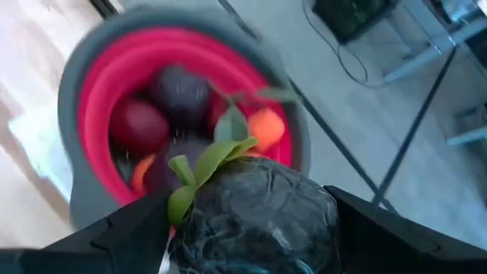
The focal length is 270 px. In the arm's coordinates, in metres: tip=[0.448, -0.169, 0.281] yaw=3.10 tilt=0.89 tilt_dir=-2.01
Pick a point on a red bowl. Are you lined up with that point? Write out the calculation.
Red bowl: pixel (82, 108)
Where the gripper would land if lowered straight down: (249, 194)
Offset right in the picture ≈ -0.078 m
Offset up in the picture ≈ 0.071 m
Picture right, in the arm's axes = (cos(yaw), sin(yaw)) = (cos(3.10), sin(3.10)) = (-0.999, 0.042)
Picture up, in the arm's axes = (-sin(yaw), cos(yaw)) = (-0.042, -0.999)
Move = offset right * picture right + offset up * picture up = -0.078 * (-0.999, 0.042) + 0.071 * (-0.042, -0.999) = (0.075, -0.074) m
Goal = tip + move = (0.448, -0.169) + (0.075, -0.074) = (0.523, -0.243) m
Length of the move = sqrt(0.075^2 + (-0.074)^2) = 0.105 m
Lined up (within 0.02 m)? 0.105 >= 0.02, so no
